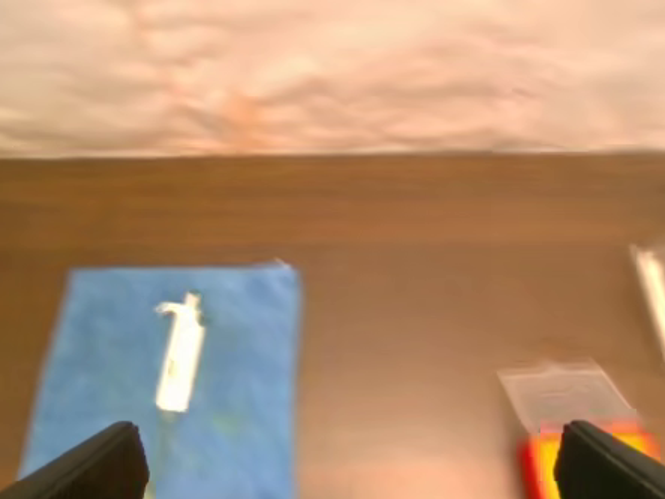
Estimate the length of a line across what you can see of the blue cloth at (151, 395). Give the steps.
Real size ≈ 29.3 cm
Edge pixels: (37, 392), (294, 400)
Size in pixels = √((294 − 37)² + (400 − 392)²) = 257 px
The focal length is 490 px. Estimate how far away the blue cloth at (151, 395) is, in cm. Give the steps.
Distance from the camera = focal length × real size ÷ size in pixels = 490 × 29.3 ÷ 257 = 55.9 cm
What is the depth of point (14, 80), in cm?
57.9
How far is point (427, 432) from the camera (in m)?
0.55
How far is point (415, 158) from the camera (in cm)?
72.0
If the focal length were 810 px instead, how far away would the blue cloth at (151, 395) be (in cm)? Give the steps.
Distance from the camera = focal length × real size ÷ size in pixels = 810 × 29.3 ÷ 257 = 92.3 cm
